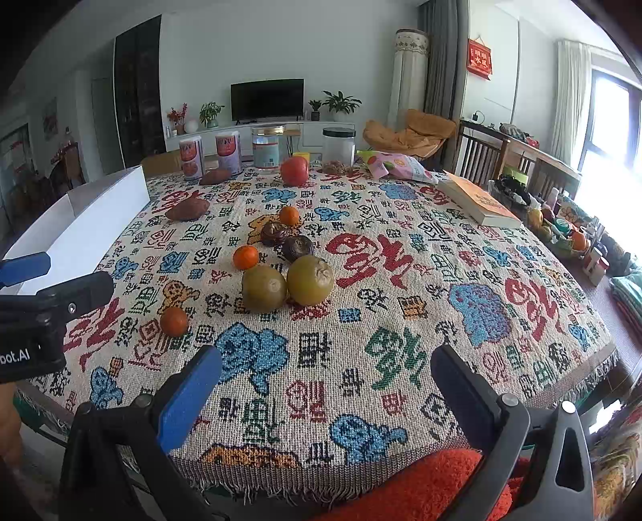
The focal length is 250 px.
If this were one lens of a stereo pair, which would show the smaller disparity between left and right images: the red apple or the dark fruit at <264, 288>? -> the red apple
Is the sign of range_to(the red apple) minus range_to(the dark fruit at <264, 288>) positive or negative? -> positive
